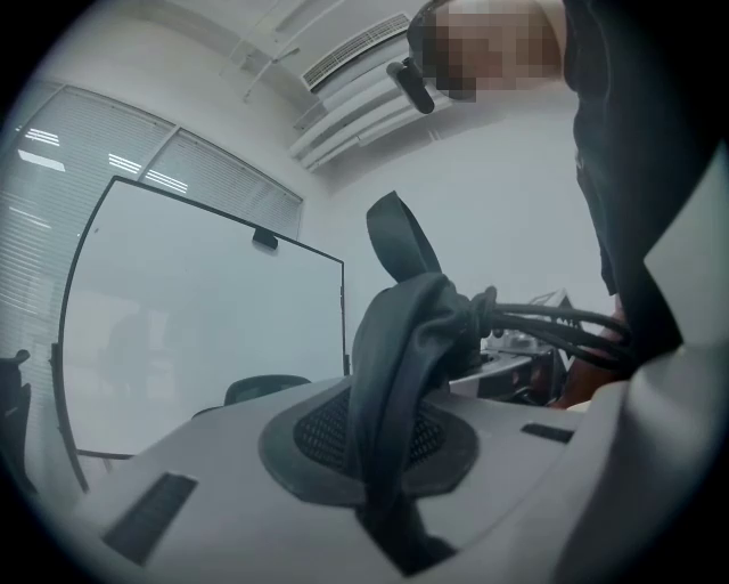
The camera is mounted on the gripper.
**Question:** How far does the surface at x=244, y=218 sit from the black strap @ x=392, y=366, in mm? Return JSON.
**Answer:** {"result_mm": 1268}

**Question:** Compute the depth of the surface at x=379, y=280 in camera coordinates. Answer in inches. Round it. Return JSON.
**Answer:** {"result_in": 44}

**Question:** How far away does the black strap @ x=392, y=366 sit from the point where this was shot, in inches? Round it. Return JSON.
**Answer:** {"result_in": 3}

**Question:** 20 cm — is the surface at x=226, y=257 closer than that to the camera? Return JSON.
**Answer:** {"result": false}

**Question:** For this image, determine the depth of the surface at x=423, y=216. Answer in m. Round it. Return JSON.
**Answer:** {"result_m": 1.04}

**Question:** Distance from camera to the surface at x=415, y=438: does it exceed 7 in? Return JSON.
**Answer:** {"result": false}

